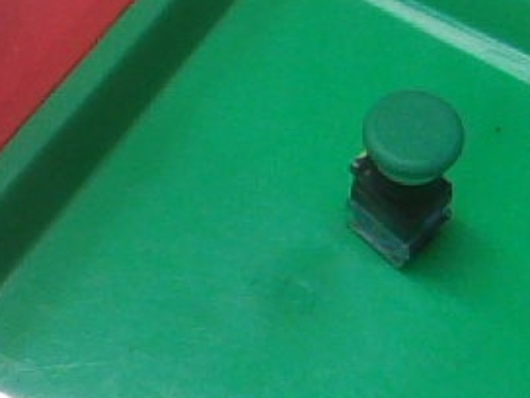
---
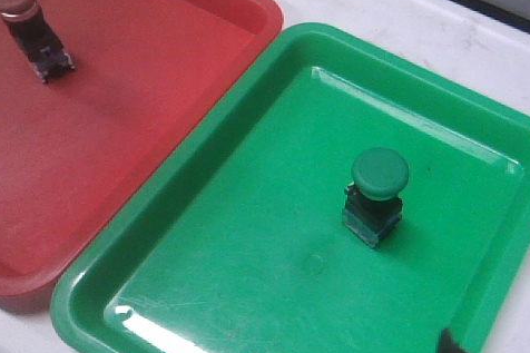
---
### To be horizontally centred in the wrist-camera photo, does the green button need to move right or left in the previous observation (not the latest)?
left

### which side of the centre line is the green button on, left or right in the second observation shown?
right

